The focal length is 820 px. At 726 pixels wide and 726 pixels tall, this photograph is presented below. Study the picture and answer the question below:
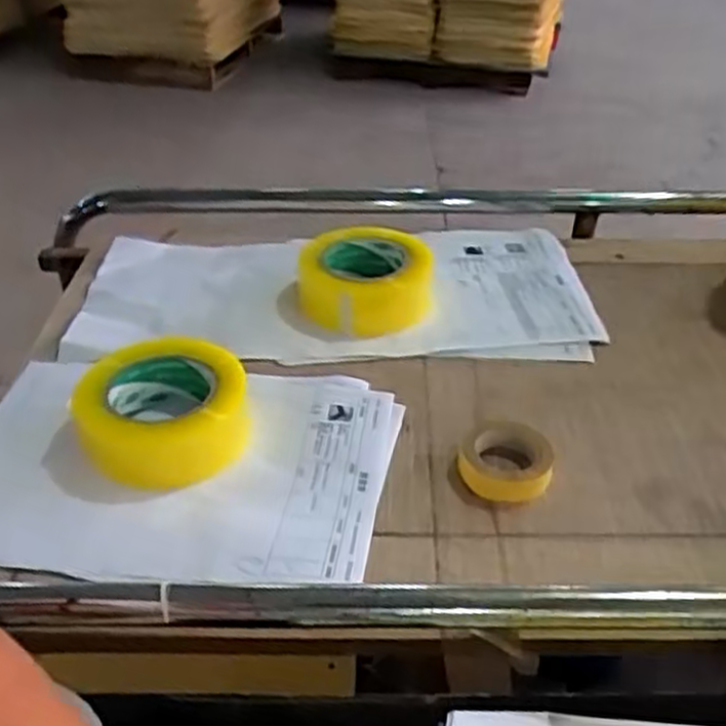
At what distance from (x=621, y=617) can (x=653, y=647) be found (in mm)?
79

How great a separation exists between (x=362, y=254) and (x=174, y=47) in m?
2.14

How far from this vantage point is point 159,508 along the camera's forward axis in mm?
578

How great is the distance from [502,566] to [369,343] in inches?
10.37

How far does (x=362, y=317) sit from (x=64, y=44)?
2065 millimetres

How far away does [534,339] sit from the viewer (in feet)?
2.54

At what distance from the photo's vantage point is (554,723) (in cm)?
49.0

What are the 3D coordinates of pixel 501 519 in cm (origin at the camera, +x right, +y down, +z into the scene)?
(10.1, 11.4, 59.1)

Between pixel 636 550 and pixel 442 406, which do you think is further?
pixel 442 406

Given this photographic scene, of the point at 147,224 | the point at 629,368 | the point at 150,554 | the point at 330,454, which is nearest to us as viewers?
the point at 150,554

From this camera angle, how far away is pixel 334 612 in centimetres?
47.6

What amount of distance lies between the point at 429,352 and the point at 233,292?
0.689 feet

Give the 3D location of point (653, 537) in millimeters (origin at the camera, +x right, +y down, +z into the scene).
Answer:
(206, 125, 575)

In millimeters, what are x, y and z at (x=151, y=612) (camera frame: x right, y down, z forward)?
(-124, 147, 475)

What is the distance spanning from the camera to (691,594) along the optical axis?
0.48m

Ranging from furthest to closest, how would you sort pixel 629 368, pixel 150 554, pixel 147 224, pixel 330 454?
pixel 147 224, pixel 629 368, pixel 330 454, pixel 150 554

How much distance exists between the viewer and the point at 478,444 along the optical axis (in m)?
0.63

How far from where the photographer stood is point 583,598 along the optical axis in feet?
1.58

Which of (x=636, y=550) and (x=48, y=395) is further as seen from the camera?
(x=48, y=395)

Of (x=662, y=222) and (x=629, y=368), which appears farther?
(x=662, y=222)

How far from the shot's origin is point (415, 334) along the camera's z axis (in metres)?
0.75

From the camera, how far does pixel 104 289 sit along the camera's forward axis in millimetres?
794

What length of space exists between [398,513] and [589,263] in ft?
1.42
